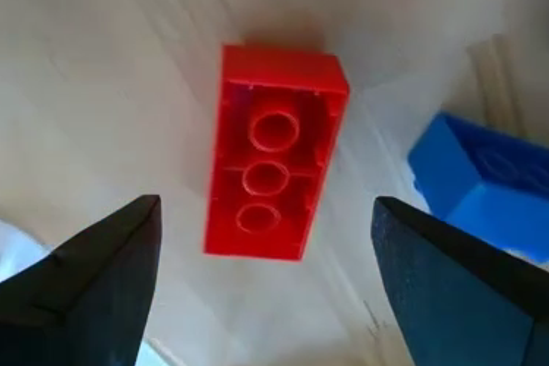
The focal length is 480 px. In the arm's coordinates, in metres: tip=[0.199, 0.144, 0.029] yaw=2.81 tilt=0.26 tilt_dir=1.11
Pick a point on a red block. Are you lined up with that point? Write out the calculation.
Red block: at (270, 151)
Going straight down, the gripper lands at: (273, 162)
Offset right in the image ≈ -0.001 m
Offset up in the image ≈ 0.003 m
Image right, in the arm's axes = (cos(yaw), sin(yaw)) = (cos(2.81), sin(2.81)) = (-0.946, 0.326)
Image up, in the arm's axes = (-sin(yaw), cos(yaw)) = (-0.326, -0.946)
Move = offset right × image right + offset up × image up = -0.001 × (-0.946, 0.326) + 0.003 × (-0.326, -0.946) = (0.000, -0.003) m
Goal = tip + move = (0.199, 0.144) + (0.000, -0.003) = (0.199, 0.141) m
Distance to move = √(0.000² + (-0.003)²) = 0.003 m
Lined up (within 0.02 m)? 0.003 < 0.02, so yes
